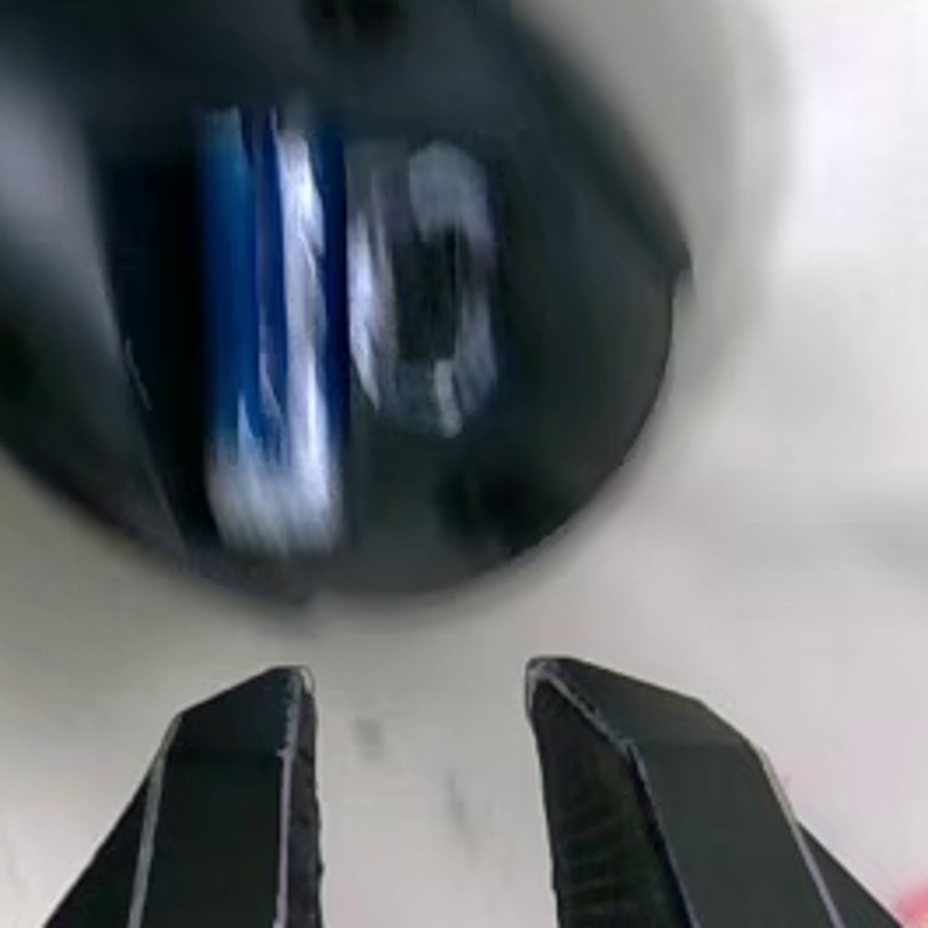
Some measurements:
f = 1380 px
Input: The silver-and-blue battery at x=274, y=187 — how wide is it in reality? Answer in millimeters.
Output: Just about 11 mm.
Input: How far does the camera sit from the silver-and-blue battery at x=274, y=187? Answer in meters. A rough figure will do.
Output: Around 0.11 m.
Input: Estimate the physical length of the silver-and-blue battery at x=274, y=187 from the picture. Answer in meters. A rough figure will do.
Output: Roughly 0.04 m at its longest.
